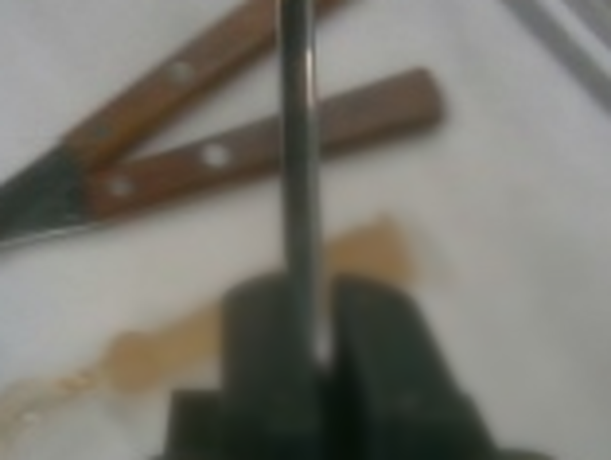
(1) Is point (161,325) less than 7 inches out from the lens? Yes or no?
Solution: No.
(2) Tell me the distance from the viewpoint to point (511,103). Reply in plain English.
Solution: 9.4 inches.
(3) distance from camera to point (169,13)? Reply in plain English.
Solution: 9.8 inches.
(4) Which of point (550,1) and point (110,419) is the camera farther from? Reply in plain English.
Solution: Point (550,1) lies farther out.
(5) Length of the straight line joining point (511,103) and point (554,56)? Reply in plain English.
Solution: Around 0.7 inches, point to point.
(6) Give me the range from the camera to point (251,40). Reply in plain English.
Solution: Around 9.2 inches.
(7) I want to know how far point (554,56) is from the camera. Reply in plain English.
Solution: It's 9.5 inches away.
